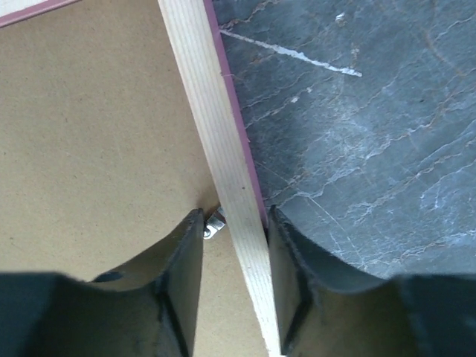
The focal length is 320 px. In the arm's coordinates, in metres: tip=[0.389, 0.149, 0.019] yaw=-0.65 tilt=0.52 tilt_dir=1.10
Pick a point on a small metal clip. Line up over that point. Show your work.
Small metal clip: at (216, 222)
Going straight down, the gripper lands at: (236, 215)
Error right in the picture ≈ -0.010 m
Error up in the picture ≈ -0.006 m
Picture right, in the arm's axes = (cos(yaw), sin(yaw)) = (cos(-0.65), sin(-0.65)) = (0.796, -0.605)
Picture up, in the arm's axes = (-sin(yaw), cos(yaw)) = (0.605, 0.796)
Move = error right × picture right + error up × picture up = -0.010 × (0.796, -0.605) + (-0.006) × (0.605, 0.796) = (-0.012, 0.001) m
New position = tip + move = (0.389, 0.149) + (-0.012, 0.001) = (0.377, 0.150) m
Length of the move = √((-0.012)² + 0.001²) = 0.012 m
Lined up before moving (within 0.02 m)? 0.012 < 0.02, so yes
